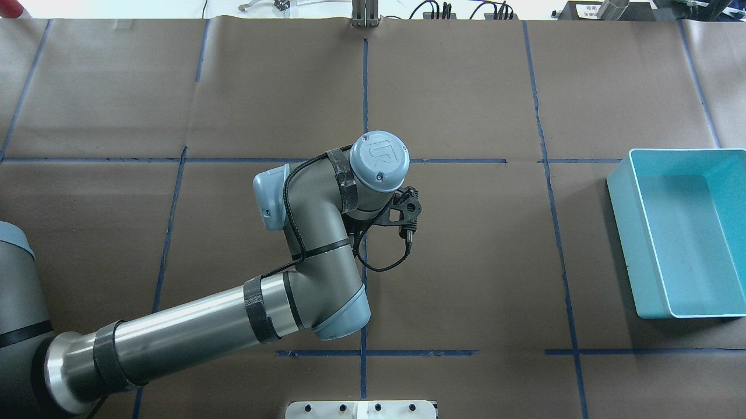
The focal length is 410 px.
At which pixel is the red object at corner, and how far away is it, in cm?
(9, 9), 114.1 cm
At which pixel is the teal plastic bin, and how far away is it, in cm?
(680, 213), 85.5 cm
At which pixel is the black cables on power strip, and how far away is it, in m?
(506, 13), 1.131 m
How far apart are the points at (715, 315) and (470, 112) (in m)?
0.631
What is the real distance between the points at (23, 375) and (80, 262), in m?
0.449
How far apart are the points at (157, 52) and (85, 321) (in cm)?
63.8
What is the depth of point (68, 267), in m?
0.809
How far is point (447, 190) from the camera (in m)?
0.880
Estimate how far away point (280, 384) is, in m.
0.738
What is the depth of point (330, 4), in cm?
120.0
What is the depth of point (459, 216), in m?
0.855
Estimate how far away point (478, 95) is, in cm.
97.0
